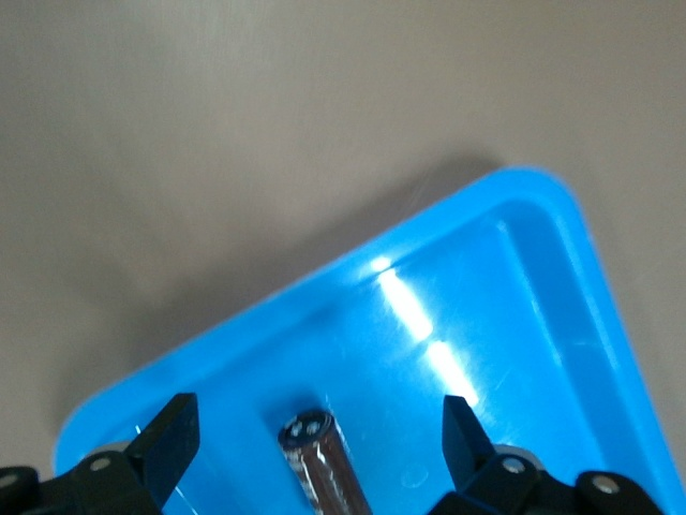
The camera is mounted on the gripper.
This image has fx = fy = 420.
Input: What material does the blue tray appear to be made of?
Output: The blue tray appears to be made of smooth, glossy plastic.
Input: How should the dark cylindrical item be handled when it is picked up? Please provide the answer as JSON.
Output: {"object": "dark cylindrical item", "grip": "grasp gently around the sides of the body", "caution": "avoid pressing on or bridging the metal contacts on the end"}
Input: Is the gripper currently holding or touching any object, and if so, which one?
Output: The gripper does not appear to be holding anything, as its two jaws are apart.
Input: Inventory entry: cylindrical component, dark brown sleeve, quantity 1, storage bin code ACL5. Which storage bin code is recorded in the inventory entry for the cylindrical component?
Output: Bin code ACL5
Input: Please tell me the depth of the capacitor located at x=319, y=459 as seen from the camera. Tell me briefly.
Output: Its depth is about 19.0 cm.
